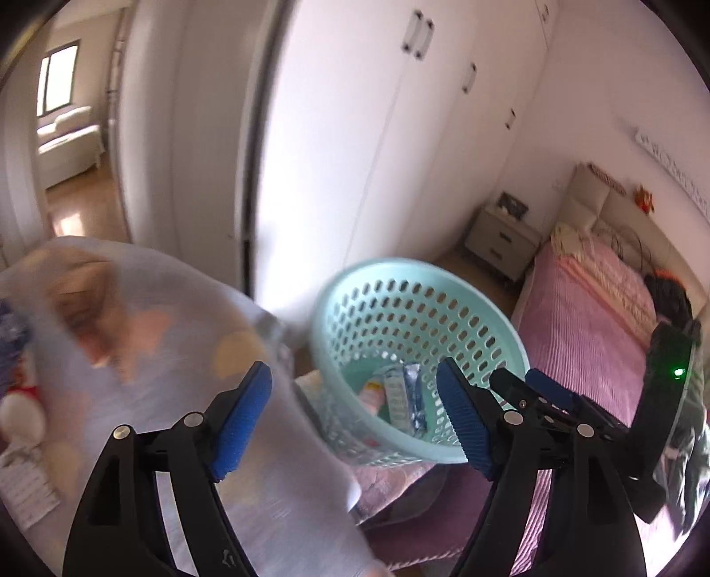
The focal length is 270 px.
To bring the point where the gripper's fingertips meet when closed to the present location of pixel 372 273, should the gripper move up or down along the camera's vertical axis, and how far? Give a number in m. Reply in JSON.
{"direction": "up", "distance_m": 0.061}

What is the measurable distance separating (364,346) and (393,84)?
1.892 ft

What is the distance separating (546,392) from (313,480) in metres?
0.152

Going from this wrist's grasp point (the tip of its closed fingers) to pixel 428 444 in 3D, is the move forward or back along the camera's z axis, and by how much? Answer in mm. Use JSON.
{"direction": "forward", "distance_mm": 52}

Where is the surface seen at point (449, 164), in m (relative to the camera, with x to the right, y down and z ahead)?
(0.398, -0.548, 1.022)

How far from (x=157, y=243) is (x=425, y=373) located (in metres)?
1.039

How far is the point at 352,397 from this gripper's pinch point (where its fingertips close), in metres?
0.082

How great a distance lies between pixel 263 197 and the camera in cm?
44.5

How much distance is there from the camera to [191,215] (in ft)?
2.278

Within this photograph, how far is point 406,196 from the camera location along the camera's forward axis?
0.907 m

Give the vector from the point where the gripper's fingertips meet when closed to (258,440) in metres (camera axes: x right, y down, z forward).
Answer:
(-0.060, 0.056, 0.014)

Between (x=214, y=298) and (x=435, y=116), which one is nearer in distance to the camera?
(x=214, y=298)

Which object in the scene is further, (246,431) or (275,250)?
(275,250)

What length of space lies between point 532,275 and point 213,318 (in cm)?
177.4

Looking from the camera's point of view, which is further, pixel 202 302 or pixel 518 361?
pixel 518 361

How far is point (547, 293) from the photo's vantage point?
922 mm

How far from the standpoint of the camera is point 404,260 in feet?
1.182

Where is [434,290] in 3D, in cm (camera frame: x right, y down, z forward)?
(11.3, -0.5, 38.5)

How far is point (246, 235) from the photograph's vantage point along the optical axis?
1.639ft

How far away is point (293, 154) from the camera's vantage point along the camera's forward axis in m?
0.436

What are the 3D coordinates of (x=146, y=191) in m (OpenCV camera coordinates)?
(-0.728, -0.357, 0.692)

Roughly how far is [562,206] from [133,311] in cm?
223.8

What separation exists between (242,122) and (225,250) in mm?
299

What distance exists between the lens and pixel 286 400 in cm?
17.5

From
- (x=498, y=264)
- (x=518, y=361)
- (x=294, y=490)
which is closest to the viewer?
(x=294, y=490)

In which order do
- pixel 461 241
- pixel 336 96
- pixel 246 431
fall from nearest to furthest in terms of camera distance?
1. pixel 246 431
2. pixel 336 96
3. pixel 461 241

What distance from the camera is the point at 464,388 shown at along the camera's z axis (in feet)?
0.288
